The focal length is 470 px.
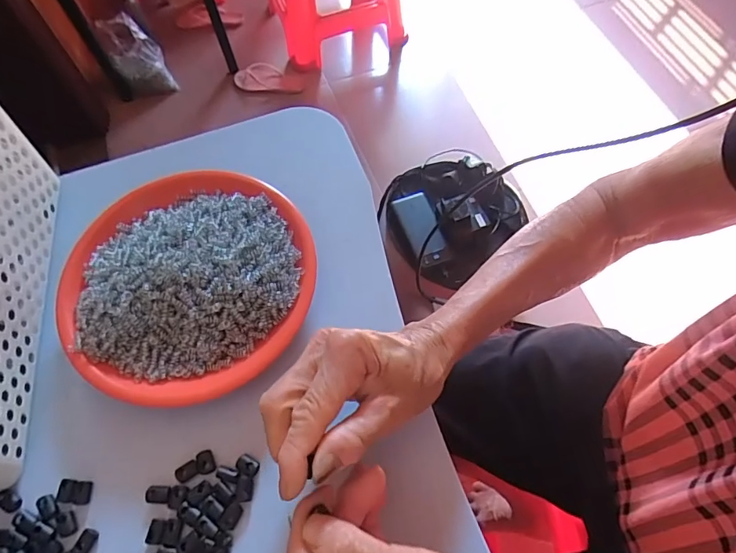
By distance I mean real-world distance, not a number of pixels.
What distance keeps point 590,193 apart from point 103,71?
1.751 m

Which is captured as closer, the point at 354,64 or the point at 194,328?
the point at 194,328

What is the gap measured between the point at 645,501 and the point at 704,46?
166.0 centimetres

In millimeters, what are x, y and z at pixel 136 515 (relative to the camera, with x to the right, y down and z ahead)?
(-153, 159, 312)

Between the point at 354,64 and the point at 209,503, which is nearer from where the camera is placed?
the point at 209,503

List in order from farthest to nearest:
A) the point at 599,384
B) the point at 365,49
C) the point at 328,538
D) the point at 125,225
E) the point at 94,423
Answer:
the point at 365,49 > the point at 599,384 > the point at 125,225 > the point at 94,423 > the point at 328,538

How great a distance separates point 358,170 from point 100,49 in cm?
154.6

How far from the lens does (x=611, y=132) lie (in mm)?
2430

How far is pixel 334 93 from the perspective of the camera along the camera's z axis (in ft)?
4.914

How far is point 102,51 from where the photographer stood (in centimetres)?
153.8

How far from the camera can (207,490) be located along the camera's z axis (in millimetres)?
314

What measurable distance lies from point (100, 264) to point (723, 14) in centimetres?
217.9

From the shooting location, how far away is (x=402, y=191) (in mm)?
893

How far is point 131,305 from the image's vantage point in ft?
1.126

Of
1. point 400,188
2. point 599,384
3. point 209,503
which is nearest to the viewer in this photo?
point 209,503

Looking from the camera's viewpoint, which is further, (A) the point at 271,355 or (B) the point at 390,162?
(B) the point at 390,162

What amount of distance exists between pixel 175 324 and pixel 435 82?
5.437 feet

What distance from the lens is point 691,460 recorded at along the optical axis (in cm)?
31.0

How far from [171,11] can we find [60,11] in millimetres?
412

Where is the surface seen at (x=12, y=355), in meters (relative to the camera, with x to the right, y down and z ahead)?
(-0.250, 0.055, 0.330)

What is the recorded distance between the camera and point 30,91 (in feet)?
4.400

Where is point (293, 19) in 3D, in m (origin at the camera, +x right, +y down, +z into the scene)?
(-0.244, -0.838, 1.532)

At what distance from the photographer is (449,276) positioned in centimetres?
81.8
